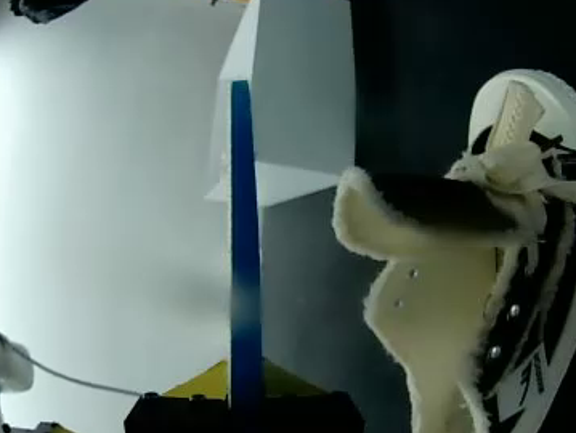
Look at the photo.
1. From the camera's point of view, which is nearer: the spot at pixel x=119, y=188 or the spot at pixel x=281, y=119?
the spot at pixel x=281, y=119
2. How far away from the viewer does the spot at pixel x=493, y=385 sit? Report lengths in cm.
12 centimetres
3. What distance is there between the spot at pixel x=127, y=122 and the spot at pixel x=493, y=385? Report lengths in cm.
170 centimetres
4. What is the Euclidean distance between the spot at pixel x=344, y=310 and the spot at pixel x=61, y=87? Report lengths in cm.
175 centimetres
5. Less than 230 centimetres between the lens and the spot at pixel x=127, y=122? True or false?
true
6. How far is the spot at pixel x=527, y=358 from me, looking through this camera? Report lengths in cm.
12 centimetres
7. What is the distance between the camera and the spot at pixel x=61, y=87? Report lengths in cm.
138 centimetres
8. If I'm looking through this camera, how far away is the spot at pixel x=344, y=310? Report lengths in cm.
40 centimetres
